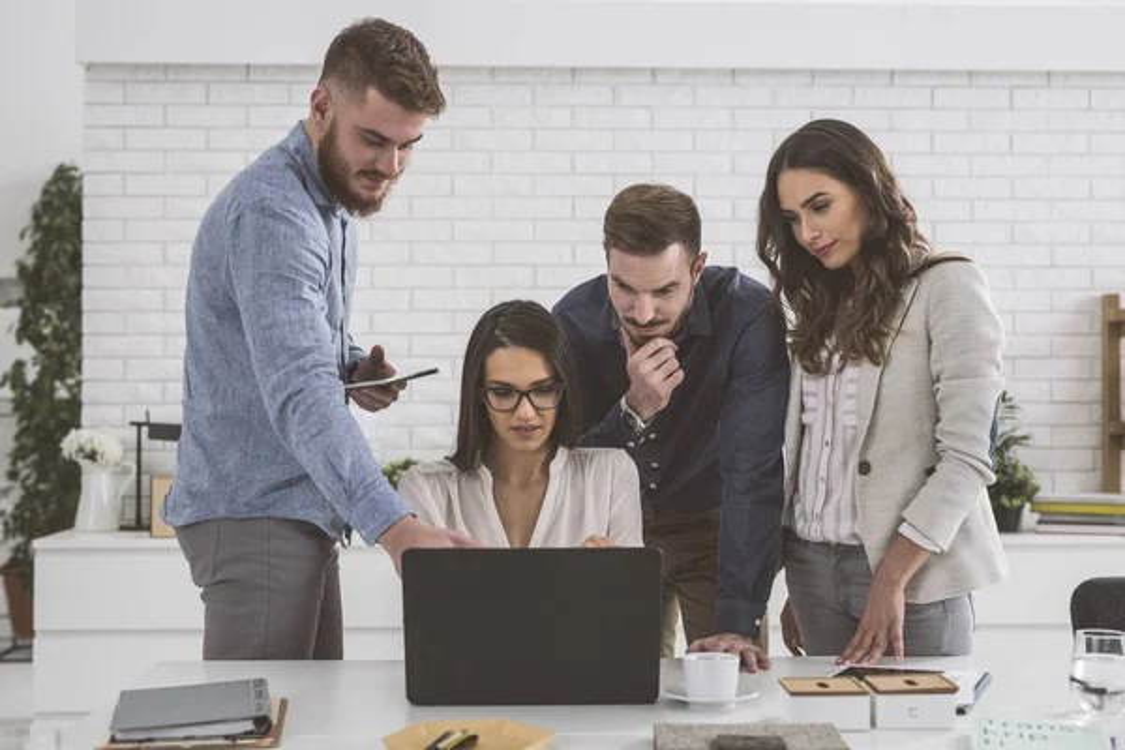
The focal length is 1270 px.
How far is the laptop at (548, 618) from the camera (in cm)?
158.8
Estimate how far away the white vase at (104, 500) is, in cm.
402.7
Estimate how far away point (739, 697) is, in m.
1.671
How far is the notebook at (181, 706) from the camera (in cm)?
147.1
